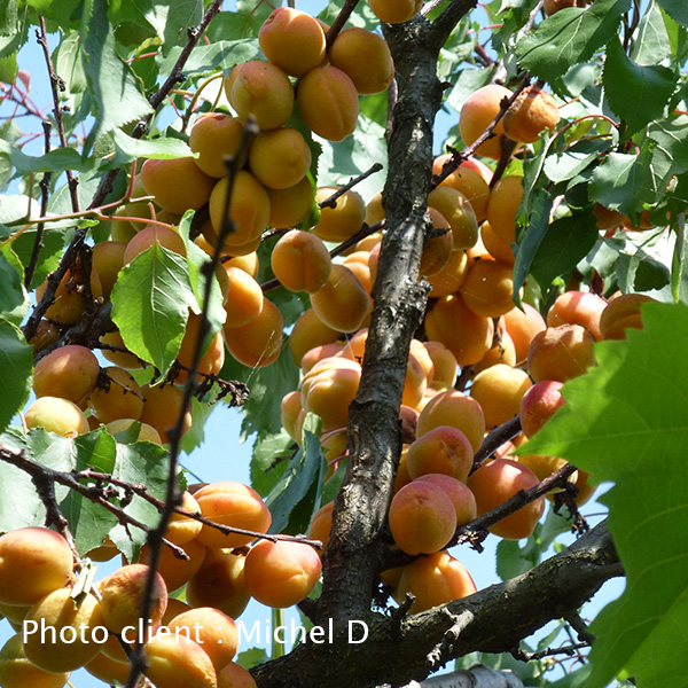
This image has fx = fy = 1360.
Along whichever side is longest, how long is the green leaf @ (154, 305)? Report lengths in inches. Format: JSON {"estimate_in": 2.9}
Estimate the green leaf @ (154, 305)'s real width, not how big it looks in the image. Report lengths in inches. Format: JSON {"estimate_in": 1.9}
Check whether the width of the apricot @ (62, 631) is under 0.9 in. Format: JSON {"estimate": false}
Based on this photo, what's the distance between the green leaf @ (154, 305) and the apricot @ (62, 631)? Report lengths in inches. Format: JSON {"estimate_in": 8.1}
Which is nearer to the camera, would you say: the green leaf @ (154, 305) or the apricot @ (62, 631)? Format: JSON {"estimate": "apricot"}
